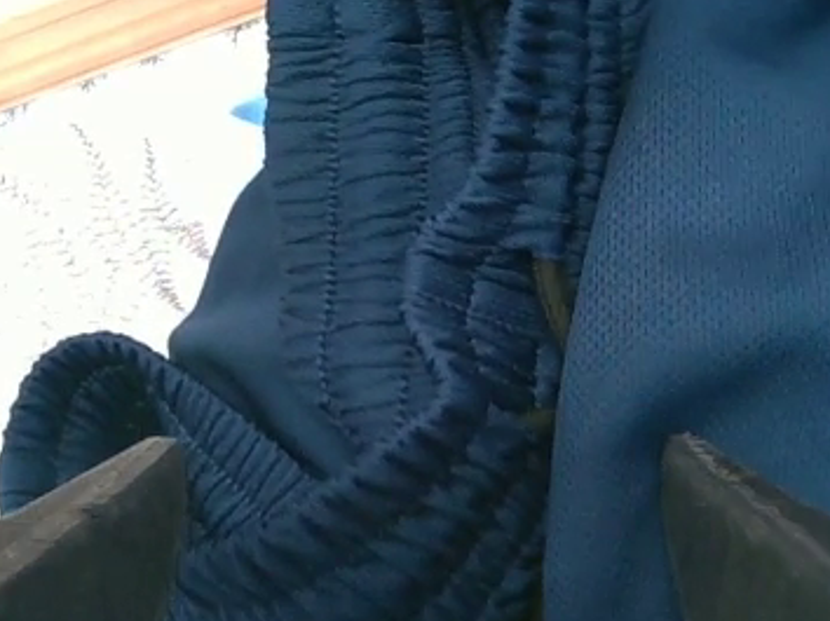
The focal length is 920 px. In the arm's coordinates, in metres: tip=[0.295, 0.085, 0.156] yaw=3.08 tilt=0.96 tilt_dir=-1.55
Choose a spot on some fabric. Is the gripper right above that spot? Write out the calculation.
Fabric: pixel (828, 139)
Where the gripper would land: (421, 461)
Gap right in the image: about 0.066 m
Gap up in the image: about 0.051 m
Image right, in the arm's axes = (cos(yaw), sin(yaw)) = (cos(3.08), sin(3.08)) = (-0.998, 0.062)
Image up, in the arm's axes = (-sin(yaw), cos(yaw)) = (-0.062, -0.998)
Move = gap right * image right + gap up * image up = 0.066 * (-0.998, 0.062) + 0.051 * (-0.062, -0.998) = (-0.069, -0.047) m
Goal = tip + move = (0.295, 0.085) + (-0.069, -0.047) = (0.226, 0.038) m
Distance to move = sqrt((-0.069)^2 + (-0.047)^2) = 0.083 m
Lined up (within 0.02 m)? 0.083 >= 0.02, so no
